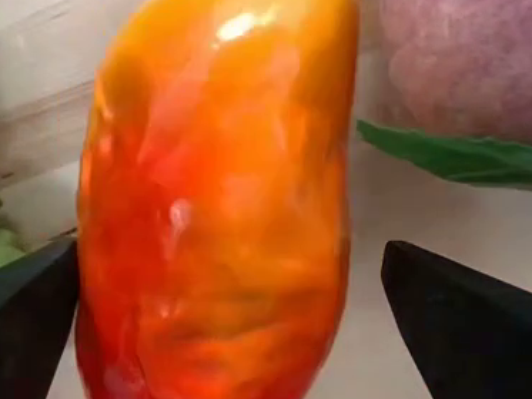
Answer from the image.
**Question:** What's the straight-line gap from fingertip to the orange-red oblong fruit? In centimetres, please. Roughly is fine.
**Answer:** The straight-line distance between the gripper tips and the orange-red oblong fruit is 4 cm.

